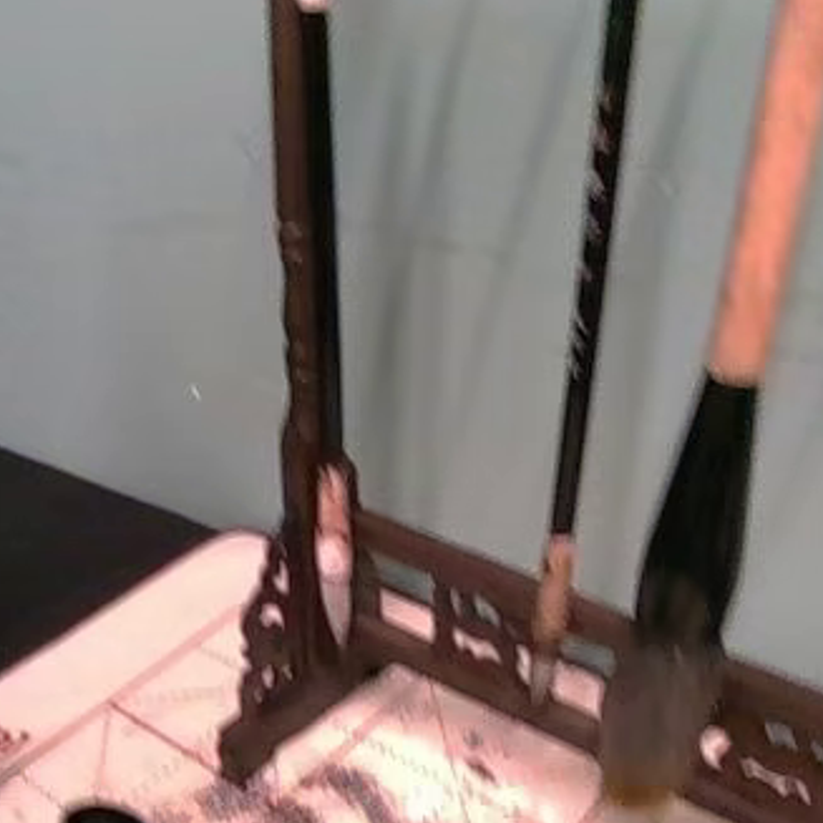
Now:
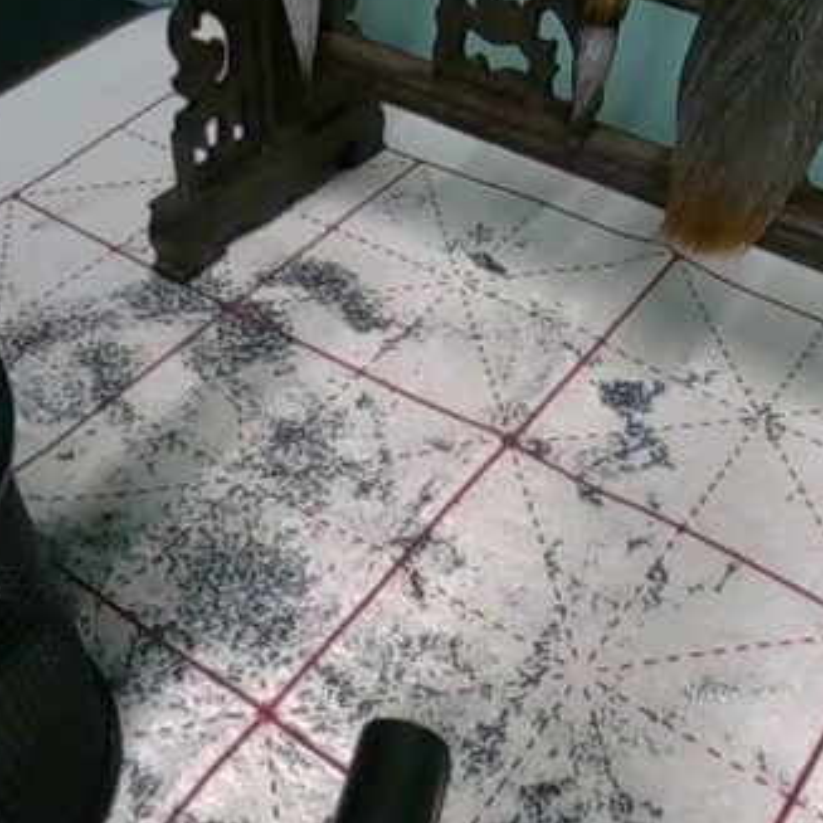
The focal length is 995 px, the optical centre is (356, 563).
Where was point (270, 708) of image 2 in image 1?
out of view
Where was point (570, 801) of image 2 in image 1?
out of view
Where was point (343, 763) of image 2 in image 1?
out of view
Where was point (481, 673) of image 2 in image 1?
out of view
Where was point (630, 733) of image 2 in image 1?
out of view
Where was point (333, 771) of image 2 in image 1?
out of view
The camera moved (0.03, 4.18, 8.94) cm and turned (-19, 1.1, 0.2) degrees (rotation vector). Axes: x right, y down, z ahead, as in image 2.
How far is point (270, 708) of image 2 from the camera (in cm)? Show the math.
In image 1: out of view, so can't triangulate
Depth: about 21.2 cm
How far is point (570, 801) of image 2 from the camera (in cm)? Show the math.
In image 1: out of view, so can't triangulate
Depth: about 19.9 cm
